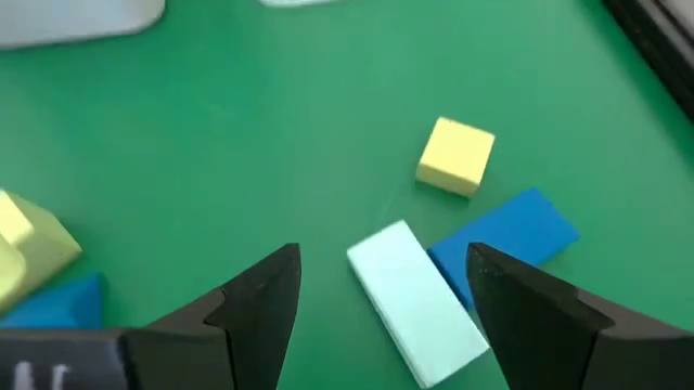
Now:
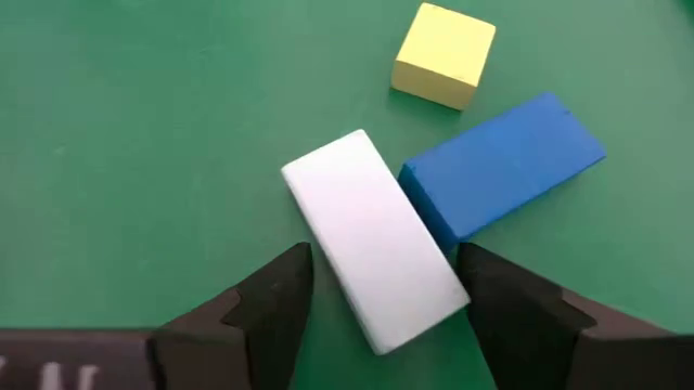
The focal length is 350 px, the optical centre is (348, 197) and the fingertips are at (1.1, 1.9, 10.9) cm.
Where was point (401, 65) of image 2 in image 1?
[424, 167]
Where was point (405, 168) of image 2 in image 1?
[431, 251]
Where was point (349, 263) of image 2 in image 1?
[398, 317]
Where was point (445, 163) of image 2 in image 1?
[462, 242]
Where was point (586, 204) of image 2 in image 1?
[565, 275]
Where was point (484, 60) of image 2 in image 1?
[485, 163]
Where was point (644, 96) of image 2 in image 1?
[611, 190]
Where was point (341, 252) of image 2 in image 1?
[392, 310]
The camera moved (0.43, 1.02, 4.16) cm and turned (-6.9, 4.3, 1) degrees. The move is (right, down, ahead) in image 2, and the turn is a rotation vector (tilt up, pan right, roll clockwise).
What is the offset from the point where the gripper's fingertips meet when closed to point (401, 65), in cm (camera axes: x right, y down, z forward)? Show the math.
Match in image 1: (424, 167)
Lens distortion: small
Corrected for the turn = (424, 167) rotated by (6.9, -4.3, -1) degrees = (397, 123)
Disparity in y = 123 − 65 = 58 px
Pixels from centre = 123 − 197 = -74 px
Depth = (focal length × move down − pixels from centre × move ahead) / disparity = (350 × 1.02 − (-74) × 4.16) / 58 = (357 − (-307.84)) / 58 = 664.84 / 58 = 11.5 cm
Right of the camera = (x − centre x) × depth / focal length = (401 − 348) × 11.5 / 350 = 1.7 cm
Down from the camera = (y − centre y) × depth / focal length = (65 − 197) × 11.5 / 350 = -4.3 cm
Offset = (right, down, depth) − fingertips = (1.7, -4.3, 11.5) − (1.1, 1.9, 10.9) = (0.6, -6.2, 0.6) cm
Between the fingers? no
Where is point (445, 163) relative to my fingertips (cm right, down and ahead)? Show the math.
Match in image 1: (462, 242)
Lens distortion: small
Corrected for the turn = (462, 242) rotated by (6.9, -4.3, -1) degrees = (433, 197)
Disparity in y = 197 − 163 = 34 px
Pixels from centre = 197 − 197 = 0 px
Depth = (focal length × move down − pixels from centre × move ahead) / disparity = (350 × 1.02 − 0 × 4.16) / 34 = (357 − 0) / 34 = 357 / 34 = 10.5 cm
Right of the camera = (x − centre x) × depth / focal length = (445 − 348) × 10.5 / 350 = 2.9 cm
Down from the camera = (y − centre y) × depth / focal length = (163 − 197) × 10.5 / 350 = -1.0 cm
Offset = (right, down, depth) − fingertips = (2.9, -1.0, 10.5) − (1.1, 1.9, 10.9) = (1.8, -2.9, -0.4) cm
Between the fingers? no
